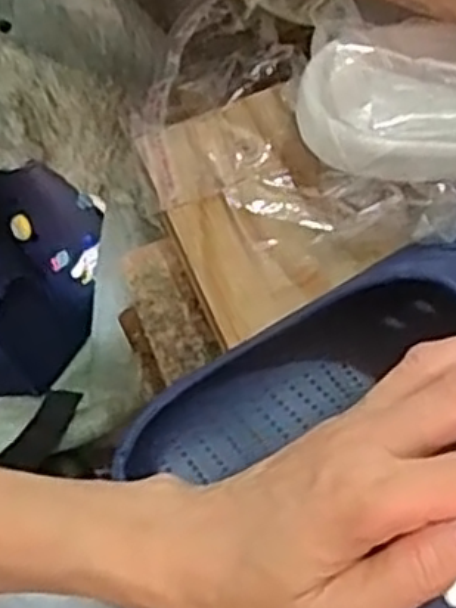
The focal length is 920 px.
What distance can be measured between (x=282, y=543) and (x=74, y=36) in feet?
2.21

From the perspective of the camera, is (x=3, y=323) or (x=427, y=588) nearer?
(x=427, y=588)

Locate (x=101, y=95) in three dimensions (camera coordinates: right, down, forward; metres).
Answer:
(-0.112, -0.186, 0.817)

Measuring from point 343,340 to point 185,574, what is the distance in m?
0.14

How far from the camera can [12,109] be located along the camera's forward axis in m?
0.79

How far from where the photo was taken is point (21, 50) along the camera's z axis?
2.669ft

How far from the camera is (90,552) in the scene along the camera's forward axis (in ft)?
1.06

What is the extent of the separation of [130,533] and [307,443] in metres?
0.07

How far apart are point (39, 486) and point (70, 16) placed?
627 mm

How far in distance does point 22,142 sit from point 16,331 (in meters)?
0.18

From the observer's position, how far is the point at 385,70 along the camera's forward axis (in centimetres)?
38.1

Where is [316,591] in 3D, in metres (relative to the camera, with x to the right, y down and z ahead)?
(0.028, 0.088, 0.285)

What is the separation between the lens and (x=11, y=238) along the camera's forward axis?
2.943 feet

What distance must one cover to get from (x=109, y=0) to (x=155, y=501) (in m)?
0.65

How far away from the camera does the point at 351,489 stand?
0.930 feet

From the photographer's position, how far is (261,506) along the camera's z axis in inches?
11.85

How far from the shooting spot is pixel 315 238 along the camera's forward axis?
0.45 metres

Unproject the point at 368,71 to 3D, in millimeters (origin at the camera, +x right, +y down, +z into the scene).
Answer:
(59, -98, 382)

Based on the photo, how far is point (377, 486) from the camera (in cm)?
28.1
